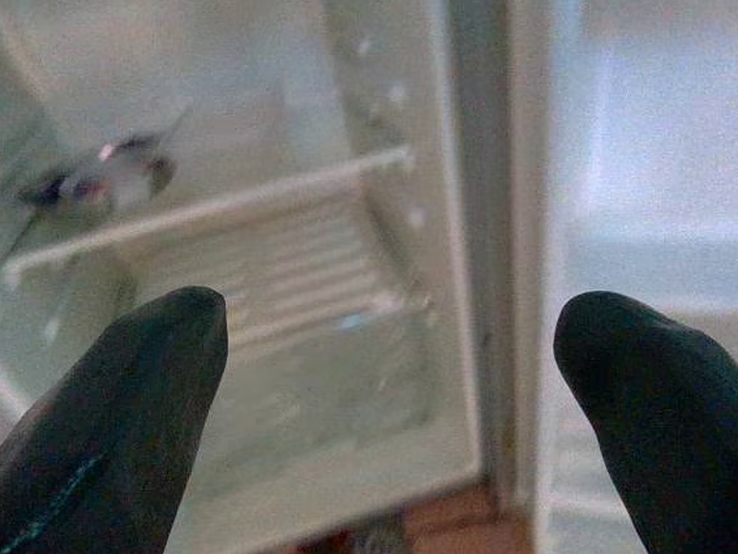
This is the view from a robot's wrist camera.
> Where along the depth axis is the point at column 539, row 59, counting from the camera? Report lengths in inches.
10.2
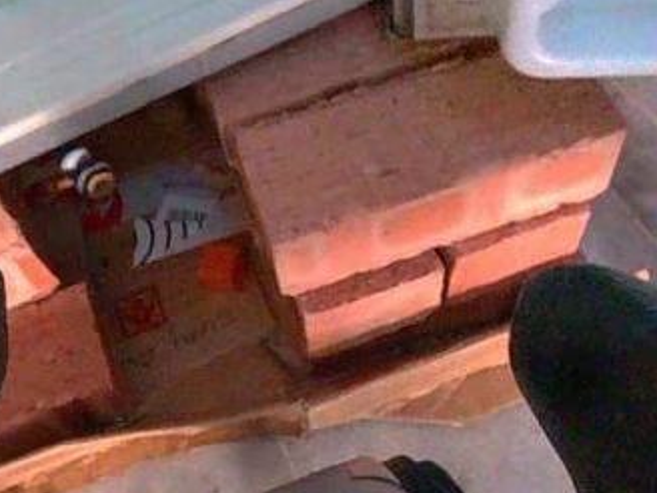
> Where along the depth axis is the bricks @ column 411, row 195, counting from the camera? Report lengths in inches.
17.4
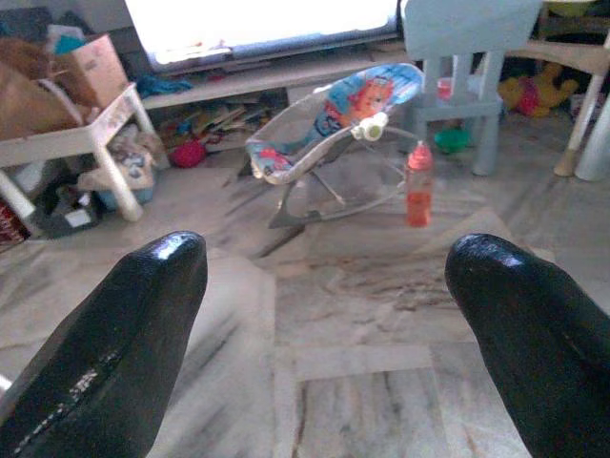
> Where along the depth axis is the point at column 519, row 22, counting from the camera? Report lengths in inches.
42.5
